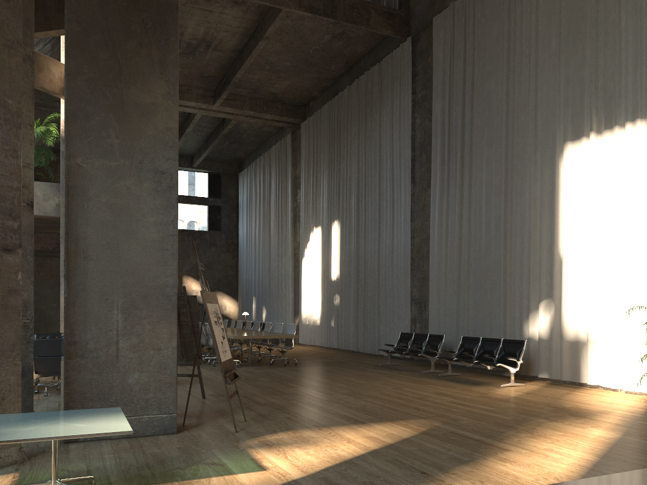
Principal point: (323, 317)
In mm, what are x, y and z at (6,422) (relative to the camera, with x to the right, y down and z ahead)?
(-2154, 710, 3768)

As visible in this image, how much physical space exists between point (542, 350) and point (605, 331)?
1416mm

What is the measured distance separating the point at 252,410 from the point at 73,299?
2816 mm

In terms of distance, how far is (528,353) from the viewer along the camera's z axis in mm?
10929

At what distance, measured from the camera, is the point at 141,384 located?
5.75m

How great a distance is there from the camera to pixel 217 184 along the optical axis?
29905 mm

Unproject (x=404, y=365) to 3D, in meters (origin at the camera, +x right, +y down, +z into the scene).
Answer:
(1.98, 1.19, 13.66)

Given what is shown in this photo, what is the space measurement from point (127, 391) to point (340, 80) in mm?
16205

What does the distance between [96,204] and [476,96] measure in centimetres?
970

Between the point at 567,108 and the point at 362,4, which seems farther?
the point at 362,4

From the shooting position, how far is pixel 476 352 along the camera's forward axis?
11103 millimetres

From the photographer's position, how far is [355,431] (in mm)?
6101

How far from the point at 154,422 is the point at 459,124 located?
1027 centimetres

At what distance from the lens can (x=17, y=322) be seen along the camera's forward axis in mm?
4762

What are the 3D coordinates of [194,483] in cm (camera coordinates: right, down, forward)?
(-98, 126, 422)

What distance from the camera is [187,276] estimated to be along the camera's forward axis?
29.3 metres

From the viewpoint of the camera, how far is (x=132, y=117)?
5682 millimetres

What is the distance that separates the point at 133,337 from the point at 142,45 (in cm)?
301

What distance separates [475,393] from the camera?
9.11 meters

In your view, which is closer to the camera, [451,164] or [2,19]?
[2,19]

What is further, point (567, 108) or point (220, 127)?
point (220, 127)

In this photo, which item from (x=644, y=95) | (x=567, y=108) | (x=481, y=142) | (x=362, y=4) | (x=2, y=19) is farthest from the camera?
(x=362, y=4)

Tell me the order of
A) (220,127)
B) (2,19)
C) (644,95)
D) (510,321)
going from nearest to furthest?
1. (2,19)
2. (644,95)
3. (510,321)
4. (220,127)
